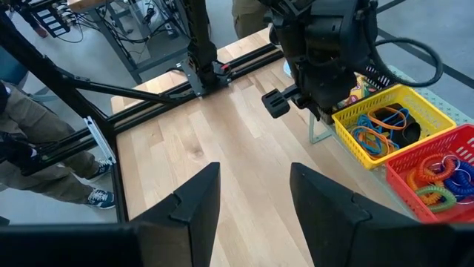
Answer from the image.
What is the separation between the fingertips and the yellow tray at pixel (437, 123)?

Around 44.7 cm.

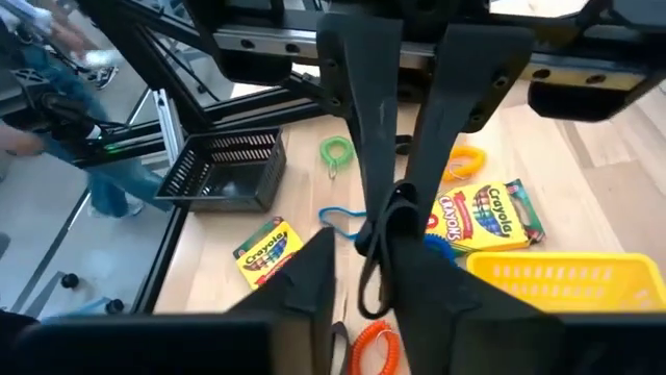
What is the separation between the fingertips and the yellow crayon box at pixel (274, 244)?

Around 28.3 cm.

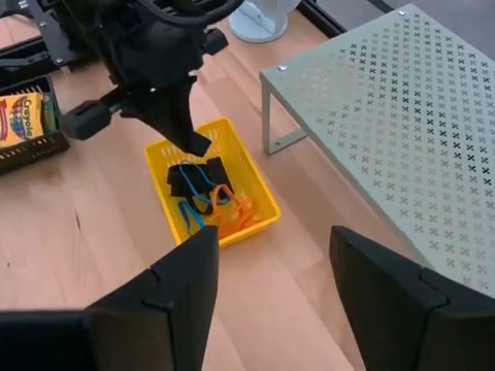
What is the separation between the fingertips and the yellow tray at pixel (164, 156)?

Around 33.5 cm.

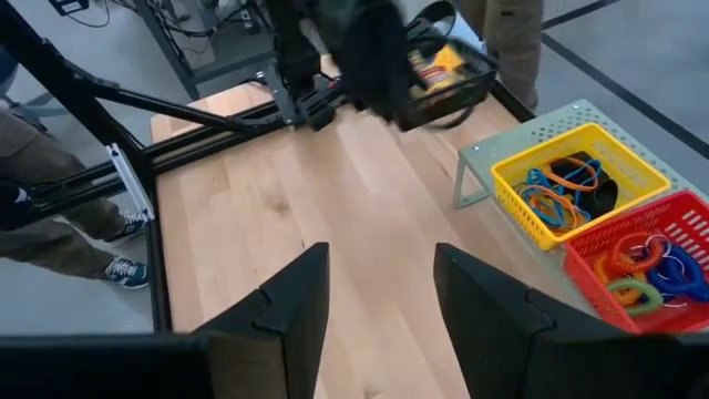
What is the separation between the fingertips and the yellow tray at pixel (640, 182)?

Around 44.3 cm.

